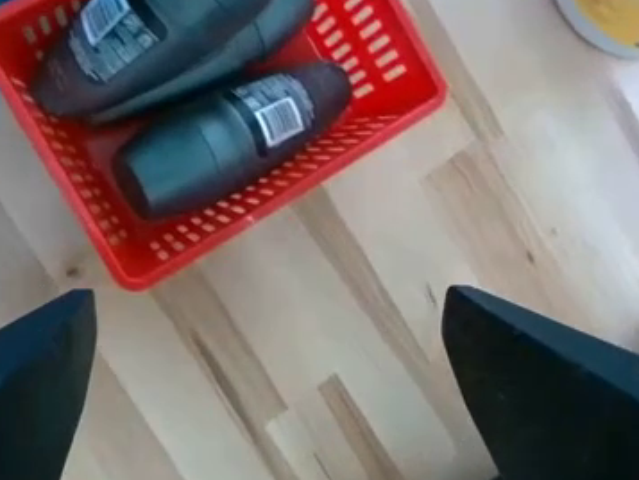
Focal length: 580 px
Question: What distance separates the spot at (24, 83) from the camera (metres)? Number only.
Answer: 0.214

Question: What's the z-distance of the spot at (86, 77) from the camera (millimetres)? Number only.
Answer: 207

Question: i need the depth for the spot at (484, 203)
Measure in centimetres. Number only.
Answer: 31.9

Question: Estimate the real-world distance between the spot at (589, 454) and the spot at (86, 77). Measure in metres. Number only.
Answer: 0.196

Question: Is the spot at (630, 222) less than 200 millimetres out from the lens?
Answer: no

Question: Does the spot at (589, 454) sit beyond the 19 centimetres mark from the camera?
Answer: no

